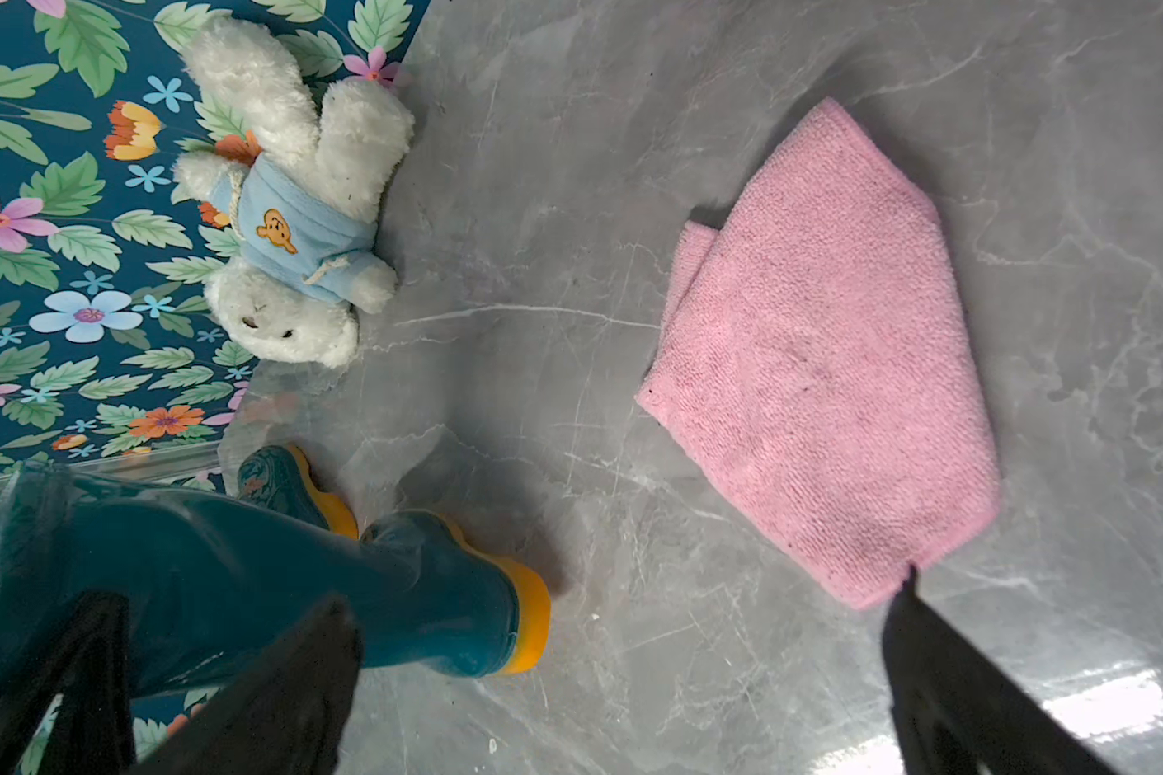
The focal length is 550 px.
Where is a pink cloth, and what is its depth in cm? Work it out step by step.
Position in the image: (811, 385)
Opposite edges: (715, 486), (951, 270)
Apparent size = sqrt((951 - 715)^2 + (486 - 270)^2) = 320 px
Physical size ≈ 14.2 cm
Distance from the camera = focal length * physical size / apparent size = 550 * 14.2 / 320 = 24.4 cm
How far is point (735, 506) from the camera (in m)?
0.284
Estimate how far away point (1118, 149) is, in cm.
20.2
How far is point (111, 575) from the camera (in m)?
0.212
